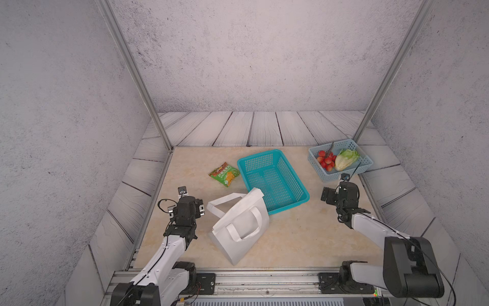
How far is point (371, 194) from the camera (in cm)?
106.5
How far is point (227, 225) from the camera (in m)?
0.681
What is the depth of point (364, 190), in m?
1.042
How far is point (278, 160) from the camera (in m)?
1.087
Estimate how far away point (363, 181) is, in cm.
109.5
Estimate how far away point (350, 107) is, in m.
1.061
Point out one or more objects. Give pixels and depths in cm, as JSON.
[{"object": "white insulated delivery bag", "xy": [248, 217], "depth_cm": 71.3}, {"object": "green corn chips packet", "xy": [225, 174], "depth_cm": 104.7}, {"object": "red cherry tomatoes bunch", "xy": [327, 160], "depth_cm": 109.4}, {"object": "green lettuce head", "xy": [346, 157], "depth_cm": 108.7}, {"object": "teal plastic basket", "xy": [269, 173], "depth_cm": 111.0}]
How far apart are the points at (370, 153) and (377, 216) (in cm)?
35.1
